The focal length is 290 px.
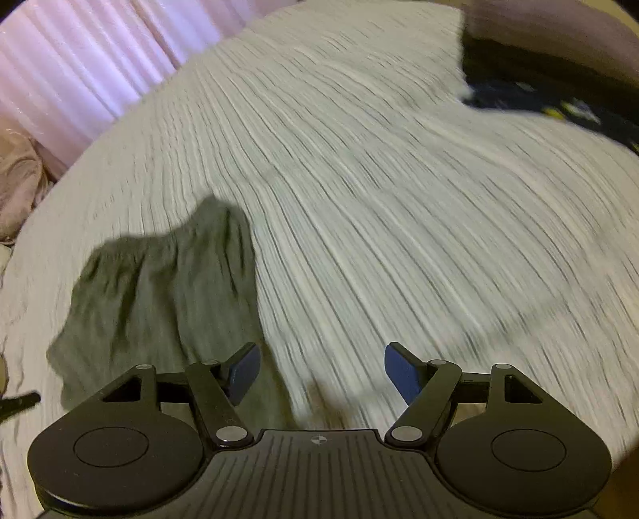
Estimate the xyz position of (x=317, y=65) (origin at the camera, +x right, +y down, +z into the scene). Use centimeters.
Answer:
(0.3, -39.9, 46.1)

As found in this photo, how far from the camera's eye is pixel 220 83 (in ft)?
1.897

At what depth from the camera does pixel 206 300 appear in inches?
11.32

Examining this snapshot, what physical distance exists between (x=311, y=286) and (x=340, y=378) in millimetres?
83

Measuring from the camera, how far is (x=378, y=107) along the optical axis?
1.128ft

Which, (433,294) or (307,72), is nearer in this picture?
(433,294)

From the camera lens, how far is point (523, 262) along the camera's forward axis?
0.648 feet

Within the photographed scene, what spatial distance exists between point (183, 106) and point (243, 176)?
440mm

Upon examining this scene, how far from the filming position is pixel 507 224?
8.51 inches

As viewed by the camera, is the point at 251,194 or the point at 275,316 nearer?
the point at 275,316

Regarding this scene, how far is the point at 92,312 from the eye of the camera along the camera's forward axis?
356 mm

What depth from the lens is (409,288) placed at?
0.224 meters

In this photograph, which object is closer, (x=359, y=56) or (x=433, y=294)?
(x=433, y=294)

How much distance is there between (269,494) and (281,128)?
1.407 feet

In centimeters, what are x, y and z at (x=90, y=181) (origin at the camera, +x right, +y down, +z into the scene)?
(-64.5, -27.4, 64.5)

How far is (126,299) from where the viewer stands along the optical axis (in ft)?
1.094

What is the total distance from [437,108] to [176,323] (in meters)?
0.399
